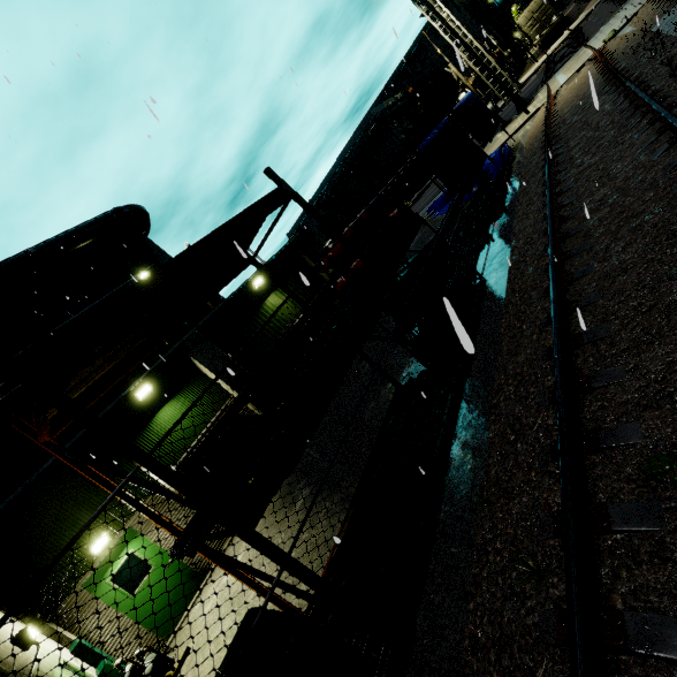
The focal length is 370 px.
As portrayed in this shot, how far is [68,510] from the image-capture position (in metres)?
9.05

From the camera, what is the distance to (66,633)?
312 inches

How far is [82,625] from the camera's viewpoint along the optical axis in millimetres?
8248

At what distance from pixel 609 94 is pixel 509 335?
29.9 ft

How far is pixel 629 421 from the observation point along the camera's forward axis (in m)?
3.27

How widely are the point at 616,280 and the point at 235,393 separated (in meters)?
11.0

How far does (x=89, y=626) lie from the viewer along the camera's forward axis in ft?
27.2

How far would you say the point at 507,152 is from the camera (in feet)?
53.9

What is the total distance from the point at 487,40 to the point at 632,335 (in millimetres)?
75027

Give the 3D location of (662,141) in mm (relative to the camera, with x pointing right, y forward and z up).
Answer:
(5367, 6222, 3262)

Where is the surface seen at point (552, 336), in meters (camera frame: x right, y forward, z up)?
(2.84, 4.94, 0.02)

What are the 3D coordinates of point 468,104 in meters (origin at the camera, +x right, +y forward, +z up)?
(5.28, 15.25, 9.55)

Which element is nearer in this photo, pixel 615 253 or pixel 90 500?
pixel 615 253

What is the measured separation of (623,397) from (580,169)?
6.94 m

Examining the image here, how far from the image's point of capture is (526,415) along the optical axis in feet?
14.3

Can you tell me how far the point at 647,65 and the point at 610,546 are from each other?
40.3 feet

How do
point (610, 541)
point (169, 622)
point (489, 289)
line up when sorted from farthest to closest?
point (169, 622) > point (489, 289) > point (610, 541)

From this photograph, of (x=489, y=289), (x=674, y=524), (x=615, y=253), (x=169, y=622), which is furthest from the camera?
(x=169, y=622)

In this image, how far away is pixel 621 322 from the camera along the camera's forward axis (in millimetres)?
4165

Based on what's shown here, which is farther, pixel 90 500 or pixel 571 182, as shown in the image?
pixel 90 500

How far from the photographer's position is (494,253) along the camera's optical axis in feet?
31.0

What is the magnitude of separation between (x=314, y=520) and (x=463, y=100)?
54.1ft

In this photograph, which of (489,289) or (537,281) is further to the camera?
(489,289)
